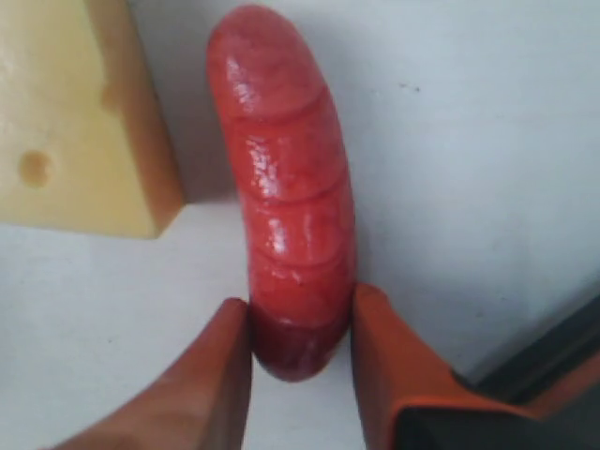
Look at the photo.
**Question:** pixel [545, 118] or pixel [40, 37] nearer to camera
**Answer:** pixel [40, 37]

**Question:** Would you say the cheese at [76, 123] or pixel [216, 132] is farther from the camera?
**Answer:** pixel [216, 132]

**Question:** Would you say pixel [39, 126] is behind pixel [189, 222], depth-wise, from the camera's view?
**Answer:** no

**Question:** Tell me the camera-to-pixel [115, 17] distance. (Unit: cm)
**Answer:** approx. 11.0 centimetres

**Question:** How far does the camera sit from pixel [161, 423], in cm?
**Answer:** approx. 6.6 centimetres

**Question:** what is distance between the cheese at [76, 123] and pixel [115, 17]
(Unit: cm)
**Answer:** approx. 2.9 centimetres

